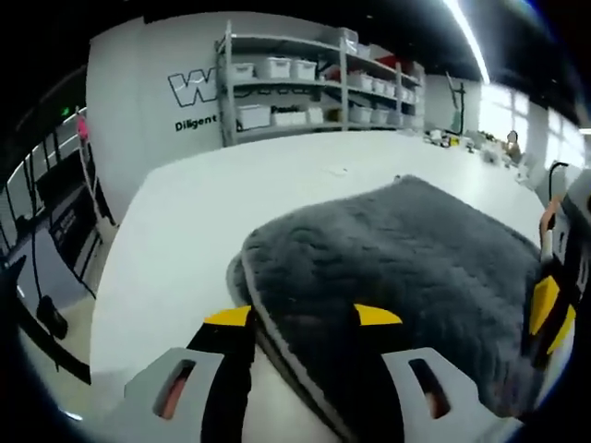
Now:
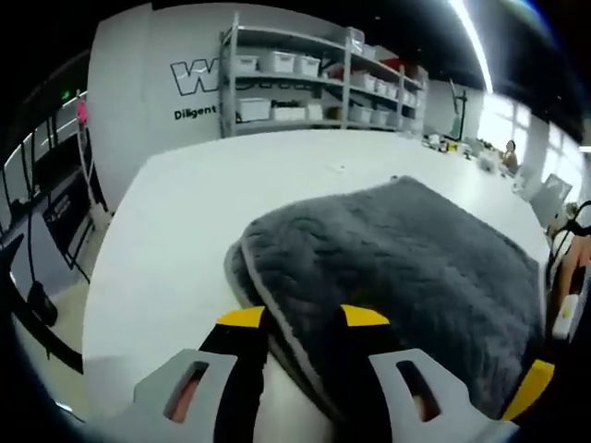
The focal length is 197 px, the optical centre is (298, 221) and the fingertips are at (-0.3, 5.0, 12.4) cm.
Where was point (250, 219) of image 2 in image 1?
[250, 230]
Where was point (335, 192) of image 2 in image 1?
[336, 197]
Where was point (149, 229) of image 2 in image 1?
[149, 240]
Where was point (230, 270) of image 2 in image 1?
[232, 283]
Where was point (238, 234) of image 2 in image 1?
[239, 247]
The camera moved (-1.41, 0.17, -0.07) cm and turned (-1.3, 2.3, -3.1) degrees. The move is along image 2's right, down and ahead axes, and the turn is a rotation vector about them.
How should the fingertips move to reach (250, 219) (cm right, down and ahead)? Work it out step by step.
Match in image 1: (250, 230)
Lens distortion: small
Corrected for the turn = (250, 230) rotated by (1.3, -2.3, 3.1) degrees = (241, 223)
Disparity in x = 241 - 250 = -9 px, too small to triangulate
Depth: about 24.5 cm
Right of the camera = (x - centre x) * depth / focal length = (250 - 298) * 24.5 / 197 = -6.0 cm
Down from the camera = (y - centre y) * depth / focal length = (219 - 221) * 24.5 / 197 = -0.2 cm
Offset = (right, down, depth) - fingertips = (-6.0, -0.2, 24.5) - (-0.3, 5.0, 12.4) = (-5.7, -5.2, 12.1) cm
Would the fingertips close on that exact spot? no
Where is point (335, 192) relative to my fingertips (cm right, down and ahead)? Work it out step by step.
Match in image 1: (336, 197)
Lens distortion: small
Corrected for the turn = (336, 197) rotated by (1.3, -2.3, 3.1) degrees = (329, 195)
Disparity in x = 329 - 335 = -6 px, too small to triangulate
Depth: about 31.8 cm
Right of the camera: about 6.1 cm
Down from the camera: about -4.8 cm
Offset = (right, down, depth) - fingertips = (6.1, -4.8, 31.8) - (-0.3, 5.0, 12.4) = (6.4, -9.8, 19.4) cm
Would the fingertips close on that exact spot? no
